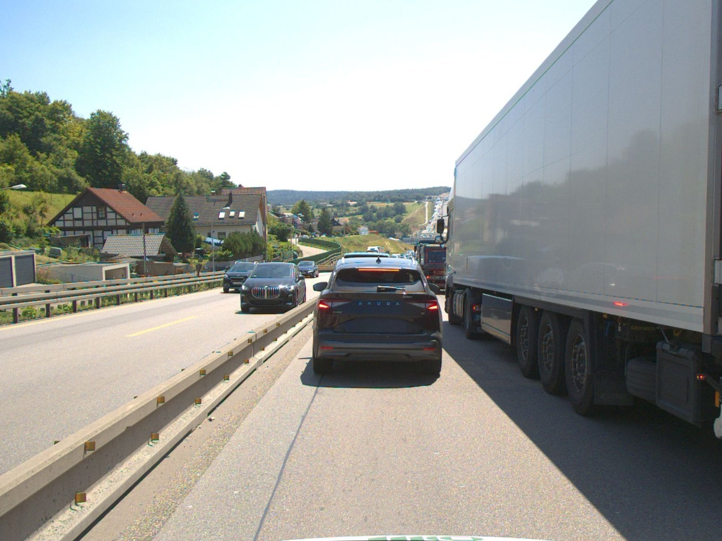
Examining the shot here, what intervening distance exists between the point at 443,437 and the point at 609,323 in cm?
186

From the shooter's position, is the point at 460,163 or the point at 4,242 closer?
the point at 460,163

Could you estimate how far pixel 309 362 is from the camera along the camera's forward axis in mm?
11503

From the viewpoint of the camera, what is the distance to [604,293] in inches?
265

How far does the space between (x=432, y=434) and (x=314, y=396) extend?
2.54 meters

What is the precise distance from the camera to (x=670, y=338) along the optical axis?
6.12 metres

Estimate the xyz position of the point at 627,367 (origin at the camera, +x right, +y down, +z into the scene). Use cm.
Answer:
(245, 85, 664)

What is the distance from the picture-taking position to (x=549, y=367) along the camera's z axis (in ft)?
29.7

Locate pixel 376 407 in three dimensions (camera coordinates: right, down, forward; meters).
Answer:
(0.16, 1.42, 7.92)

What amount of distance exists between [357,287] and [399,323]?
71 centimetres

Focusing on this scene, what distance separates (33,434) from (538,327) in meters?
6.27

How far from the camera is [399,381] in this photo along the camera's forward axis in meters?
9.64

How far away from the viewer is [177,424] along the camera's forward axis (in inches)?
251

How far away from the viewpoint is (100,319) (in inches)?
831

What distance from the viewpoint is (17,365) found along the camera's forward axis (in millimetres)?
11553

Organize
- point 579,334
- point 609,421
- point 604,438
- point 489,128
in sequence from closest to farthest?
point 604,438 < point 609,421 < point 579,334 < point 489,128

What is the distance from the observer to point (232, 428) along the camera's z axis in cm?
706

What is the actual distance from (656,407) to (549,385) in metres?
2.87

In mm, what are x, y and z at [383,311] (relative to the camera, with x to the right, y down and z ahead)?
(287, 502, 9343)

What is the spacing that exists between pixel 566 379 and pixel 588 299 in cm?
138

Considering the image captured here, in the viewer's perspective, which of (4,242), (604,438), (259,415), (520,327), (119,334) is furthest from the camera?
(4,242)

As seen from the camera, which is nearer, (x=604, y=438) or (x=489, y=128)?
(x=604, y=438)

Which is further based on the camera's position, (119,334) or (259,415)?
(119,334)
